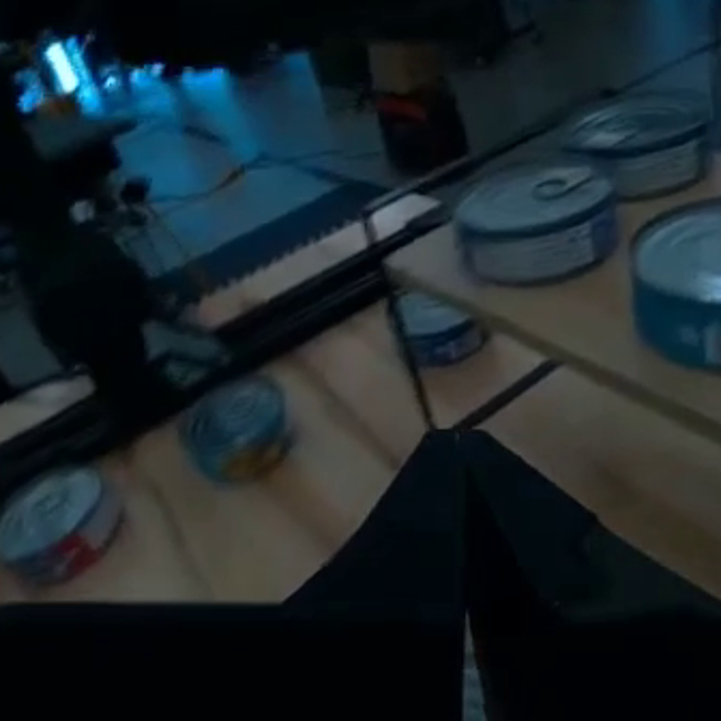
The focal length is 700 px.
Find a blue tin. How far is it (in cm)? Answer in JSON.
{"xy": [535, 215], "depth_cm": 33.8}
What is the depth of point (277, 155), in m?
3.85
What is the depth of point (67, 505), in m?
0.48
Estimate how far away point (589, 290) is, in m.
0.33
